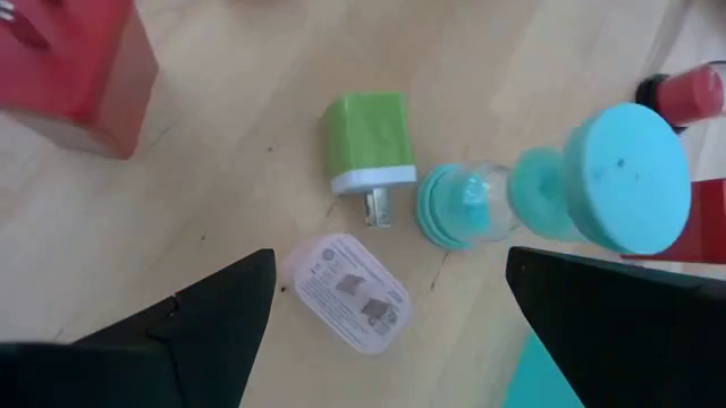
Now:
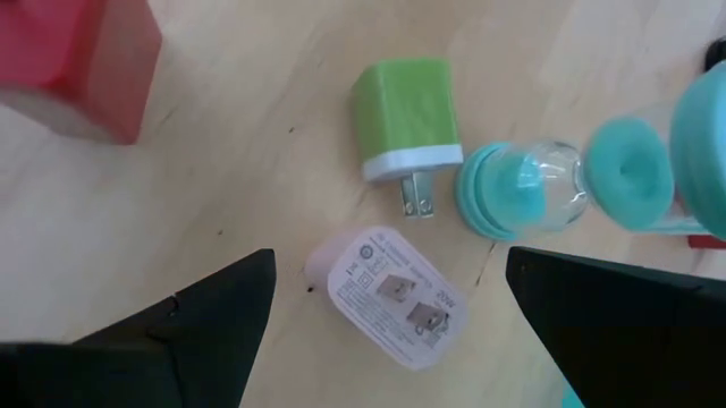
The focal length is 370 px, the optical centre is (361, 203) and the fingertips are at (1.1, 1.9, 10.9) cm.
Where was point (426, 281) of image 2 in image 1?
[379, 280]
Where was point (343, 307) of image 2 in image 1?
[307, 301]
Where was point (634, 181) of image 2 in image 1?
[551, 199]
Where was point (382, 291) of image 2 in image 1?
[340, 288]
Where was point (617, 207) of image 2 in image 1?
[535, 221]
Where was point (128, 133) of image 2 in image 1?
[126, 148]
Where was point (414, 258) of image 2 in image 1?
[369, 261]
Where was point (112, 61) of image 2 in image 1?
[119, 91]
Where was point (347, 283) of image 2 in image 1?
[311, 281]
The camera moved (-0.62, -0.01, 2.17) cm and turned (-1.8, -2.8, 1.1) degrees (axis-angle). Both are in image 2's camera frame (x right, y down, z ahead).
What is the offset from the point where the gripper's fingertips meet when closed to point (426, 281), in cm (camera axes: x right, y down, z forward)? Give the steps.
In image 1: (379, 280)
Lens distortion: small
Corrected for the turn = (379, 280) rotated by (1.8, 2.8, -1.1) degrees = (398, 268)
Parallax in x = 398 - 426 = -28 px
Pixels from centre = 398 - 361 = 37 px
Depth = (focal length * move right - pixels from centre * move ahead) / parallax = (370 * (-0.62) - 37 * 2.17) / (-28) = (-229.4 - 80.29) / (-28) = -309.69 / (-28) = 11.1 cm
Right of the camera = (x - centre x) * depth / focal length = (426 - 361) * 11.1 / 370 = 1.9 cm
Down from the camera = (y - centre y) * depth / focal length = (281 - 203) * 11.1 / 370 = 2.3 cm
Offset = (right, down, depth) - fingertips = (1.9, 2.3, 11.1) - (1.1, 1.9, 10.9) = (0.8, 0.4, 0.2) cm
If I closed now, would that point be between the fingertips? yes
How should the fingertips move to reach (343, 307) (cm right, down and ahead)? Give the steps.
In image 1: (307, 301)
Lens distortion: small
Corrected for the turn = (307, 301) rotated by (1.8, 2.8, -1.1) degrees = (327, 289)
Parallax in y = 289 - 307 = -18 px
Pixels from centre = 289 - 203 = 86 px
Depth = (focal length * move down - pixels from centre * move ahead) / parallax = (370 * (-0.01) - 86 * 2.17) / (-18) = (-3.7 - 186.62) / (-18) = -190.32 / (-18) = 10.6 cm
Right of the camera = (x - centre x) * depth / focal length = (343 - 361) * 10.6 / 370 = -0.5 cm
Down from the camera = (y - centre y) * depth / focal length = (307 - 203) * 10.6 / 370 = 3.0 cm
Offset = (right, down, depth) - fingertips = (-0.5, 3.0, 10.6) - (1.1, 1.9, 10.9) = (-1.6, 1.1, -0.3) cm
If I closed now, would that point be between the fingertips? yes
